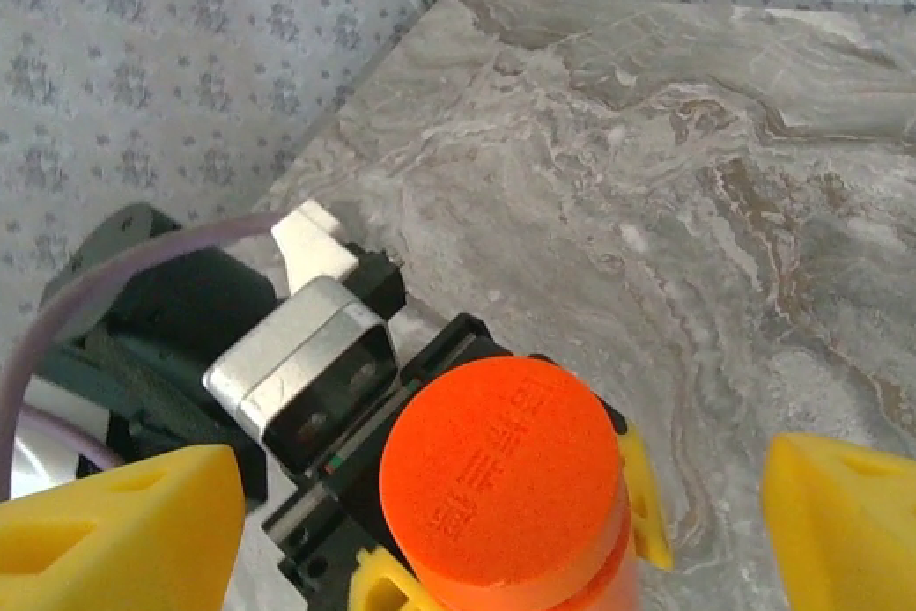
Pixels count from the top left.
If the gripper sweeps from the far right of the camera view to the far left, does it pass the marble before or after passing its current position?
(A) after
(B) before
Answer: (B) before
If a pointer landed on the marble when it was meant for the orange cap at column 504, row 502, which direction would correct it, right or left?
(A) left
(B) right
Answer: (A) left
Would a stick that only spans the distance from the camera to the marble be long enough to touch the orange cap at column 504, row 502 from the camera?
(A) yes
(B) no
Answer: (A) yes
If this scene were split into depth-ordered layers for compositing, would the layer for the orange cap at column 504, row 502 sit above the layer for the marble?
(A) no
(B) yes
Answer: (B) yes
